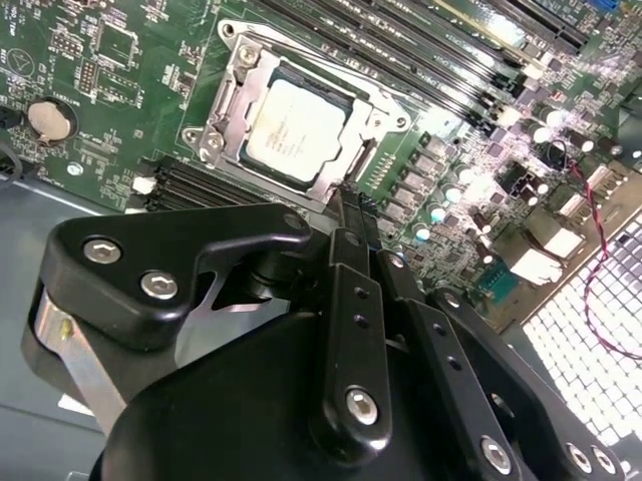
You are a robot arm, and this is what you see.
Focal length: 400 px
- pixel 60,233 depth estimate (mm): 71
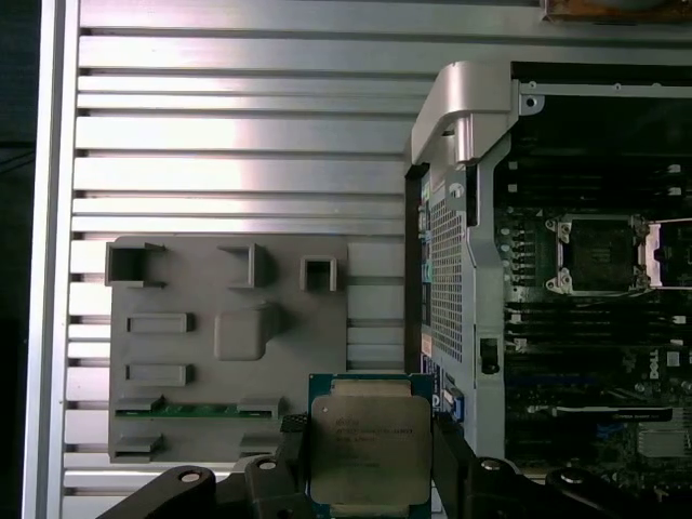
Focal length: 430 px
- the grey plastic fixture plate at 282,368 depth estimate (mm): 397
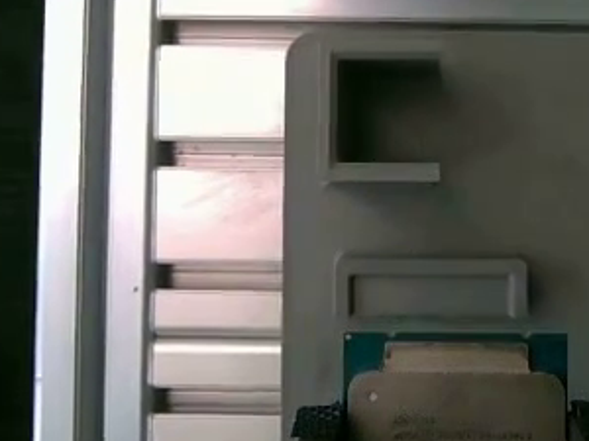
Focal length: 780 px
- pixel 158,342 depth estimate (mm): 267
